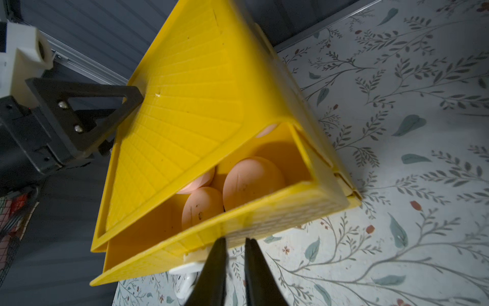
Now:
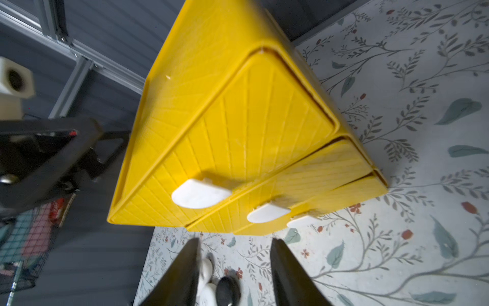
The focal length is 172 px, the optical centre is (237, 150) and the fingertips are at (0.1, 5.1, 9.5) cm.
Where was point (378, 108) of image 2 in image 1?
[348, 118]
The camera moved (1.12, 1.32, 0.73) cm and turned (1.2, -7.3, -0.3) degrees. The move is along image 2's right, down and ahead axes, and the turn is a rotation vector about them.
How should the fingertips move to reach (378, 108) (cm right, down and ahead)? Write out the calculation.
In image 1: (348, 118)
Lens distortion: small
Corrected for the turn = (348, 118) rotated by (-1.2, 7.3, 0.3) degrees = (382, 119)
Parallax in y = 119 - 108 = 11 px
Pixels from centre = 119 - 150 = -31 px
Depth = (focal length * move down - pixels from centre * move ahead) / parallax = (172 * 1.32 - (-31) * 0.73) / 11 = (227.04 - (-22.63)) / 11 = 249.67 / 11 = 22.7 cm
Right of the camera ~ 18.9 cm
Down from the camera ~ -5.2 cm
Offset = (right, down, depth) - fingertips = (18.9, -5.2, 22.7) - (0.1, 5.1, 9.5) = (18.8, -10.3, 13.2) cm
Between the fingers? no
